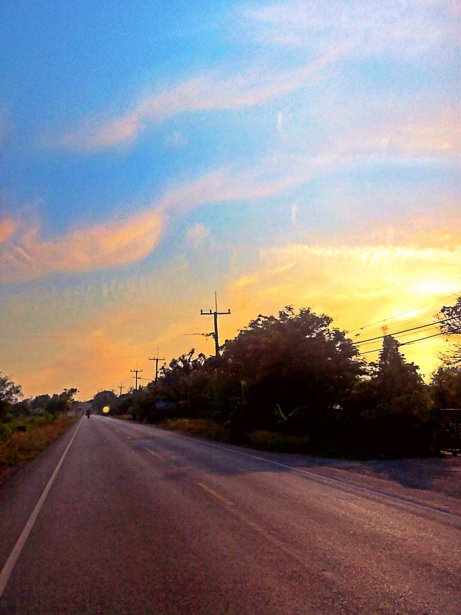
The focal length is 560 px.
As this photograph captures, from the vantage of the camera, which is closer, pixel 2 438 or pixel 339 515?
pixel 339 515

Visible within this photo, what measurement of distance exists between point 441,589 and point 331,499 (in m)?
6.02

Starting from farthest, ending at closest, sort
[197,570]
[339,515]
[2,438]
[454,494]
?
[2,438] → [454,494] → [339,515] → [197,570]

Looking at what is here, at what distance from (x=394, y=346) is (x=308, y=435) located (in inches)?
262

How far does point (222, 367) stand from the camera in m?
41.9

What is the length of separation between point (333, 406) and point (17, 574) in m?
28.4

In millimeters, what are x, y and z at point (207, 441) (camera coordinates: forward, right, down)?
(34000, -1416, 8132)

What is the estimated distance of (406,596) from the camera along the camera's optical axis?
19.2 ft

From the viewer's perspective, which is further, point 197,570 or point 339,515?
point 339,515

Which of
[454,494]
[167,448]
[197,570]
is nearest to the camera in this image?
[197,570]

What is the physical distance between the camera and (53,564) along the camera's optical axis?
7.42 meters

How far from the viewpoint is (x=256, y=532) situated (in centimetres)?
891

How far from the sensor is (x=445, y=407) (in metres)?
35.8

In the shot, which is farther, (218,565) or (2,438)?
(2,438)

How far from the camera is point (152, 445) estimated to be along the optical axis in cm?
2922

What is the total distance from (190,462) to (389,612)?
1518 centimetres

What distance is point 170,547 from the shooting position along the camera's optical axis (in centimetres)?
808

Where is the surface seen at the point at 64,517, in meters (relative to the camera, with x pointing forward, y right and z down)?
(10.79, -3.20, 4.04)

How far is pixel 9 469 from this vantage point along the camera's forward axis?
21.3 meters

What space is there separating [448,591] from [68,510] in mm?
8005

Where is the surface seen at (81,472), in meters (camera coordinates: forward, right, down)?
(18.42, -4.90, 5.42)

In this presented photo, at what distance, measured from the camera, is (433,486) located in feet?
47.1

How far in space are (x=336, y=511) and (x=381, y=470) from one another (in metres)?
8.09
